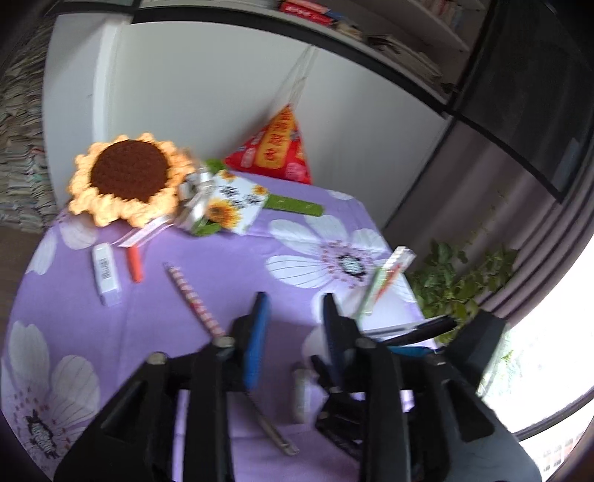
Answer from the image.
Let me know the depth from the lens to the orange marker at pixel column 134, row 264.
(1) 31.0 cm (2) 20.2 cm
(2) 20.2 cm
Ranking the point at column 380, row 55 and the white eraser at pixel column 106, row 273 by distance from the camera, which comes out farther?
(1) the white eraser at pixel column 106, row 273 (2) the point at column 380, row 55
(2) the point at column 380, row 55
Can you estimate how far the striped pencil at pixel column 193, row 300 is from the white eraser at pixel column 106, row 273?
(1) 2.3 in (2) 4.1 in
(2) 4.1 in
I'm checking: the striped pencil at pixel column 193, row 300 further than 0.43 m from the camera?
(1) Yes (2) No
(2) No
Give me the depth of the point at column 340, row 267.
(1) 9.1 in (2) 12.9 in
(2) 12.9 in
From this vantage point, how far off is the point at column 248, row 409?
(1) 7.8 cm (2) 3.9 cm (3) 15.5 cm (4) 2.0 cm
(3) 15.5 cm
